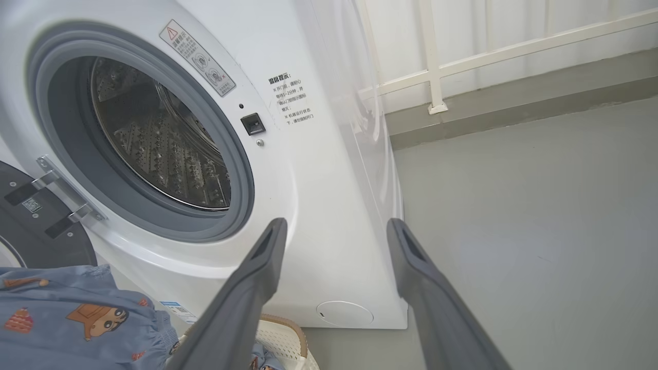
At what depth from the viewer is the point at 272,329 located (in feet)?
1.40

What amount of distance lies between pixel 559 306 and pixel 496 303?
88mm

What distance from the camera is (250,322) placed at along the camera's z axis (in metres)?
0.07

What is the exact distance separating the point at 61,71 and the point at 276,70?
0.29m

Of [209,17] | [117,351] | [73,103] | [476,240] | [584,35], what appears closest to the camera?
[209,17]

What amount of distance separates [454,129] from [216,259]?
0.79 metres

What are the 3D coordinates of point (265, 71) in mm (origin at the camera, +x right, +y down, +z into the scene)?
(-52, -93, 208)

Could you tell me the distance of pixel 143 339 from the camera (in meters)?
0.26

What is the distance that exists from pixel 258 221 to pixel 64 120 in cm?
31.6

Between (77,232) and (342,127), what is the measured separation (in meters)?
0.49

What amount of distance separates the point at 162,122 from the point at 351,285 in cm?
55.0

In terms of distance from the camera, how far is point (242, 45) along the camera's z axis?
200 mm

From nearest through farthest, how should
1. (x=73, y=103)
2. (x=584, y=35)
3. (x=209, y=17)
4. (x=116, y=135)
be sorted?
(x=209, y=17) < (x=73, y=103) < (x=116, y=135) < (x=584, y=35)

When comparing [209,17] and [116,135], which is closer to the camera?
[209,17]

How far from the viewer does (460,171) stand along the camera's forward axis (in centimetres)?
70.9

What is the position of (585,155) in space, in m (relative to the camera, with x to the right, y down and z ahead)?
(0.630, -0.069, 0.591)

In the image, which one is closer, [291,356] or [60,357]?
[60,357]

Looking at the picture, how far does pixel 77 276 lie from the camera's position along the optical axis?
0.27m

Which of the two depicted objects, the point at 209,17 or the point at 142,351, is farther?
the point at 142,351

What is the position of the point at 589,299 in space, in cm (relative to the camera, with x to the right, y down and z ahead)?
(40.6, 18.1, 37.0)

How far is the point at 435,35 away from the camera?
767 millimetres

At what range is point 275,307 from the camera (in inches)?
18.37

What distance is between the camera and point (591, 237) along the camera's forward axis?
17.36 inches
